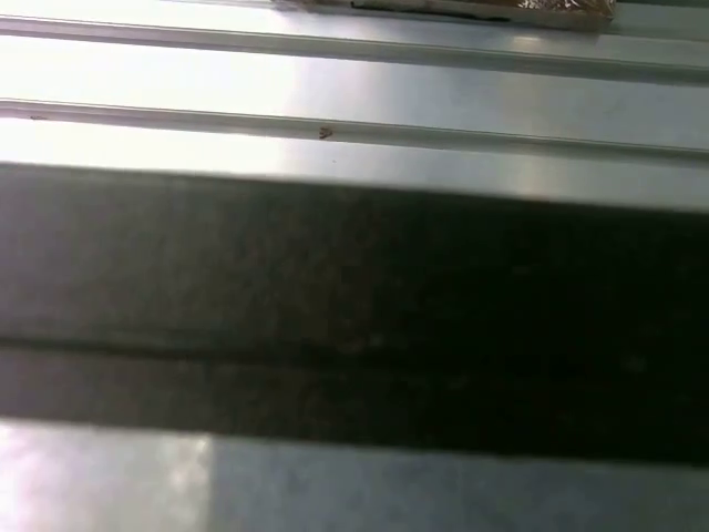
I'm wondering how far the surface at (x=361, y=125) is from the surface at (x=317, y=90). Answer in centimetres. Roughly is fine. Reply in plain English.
The actual distance between the surface at (x=317, y=90) and the surface at (x=361, y=125) is close to 3 cm.
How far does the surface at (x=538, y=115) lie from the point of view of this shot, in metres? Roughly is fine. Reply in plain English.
The camera sees the surface at (x=538, y=115) at a depth of 0.20 m.
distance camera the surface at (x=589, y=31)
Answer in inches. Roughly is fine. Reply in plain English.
The z-distance from the camera to the surface at (x=589, y=31) is 8 in.
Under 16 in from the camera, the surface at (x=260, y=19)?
Yes
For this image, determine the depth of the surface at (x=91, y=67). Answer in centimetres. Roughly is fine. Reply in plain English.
The surface at (x=91, y=67) sits 20 cm from the camera.
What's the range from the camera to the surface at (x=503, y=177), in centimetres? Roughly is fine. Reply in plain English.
The depth of the surface at (x=503, y=177) is 20 cm.
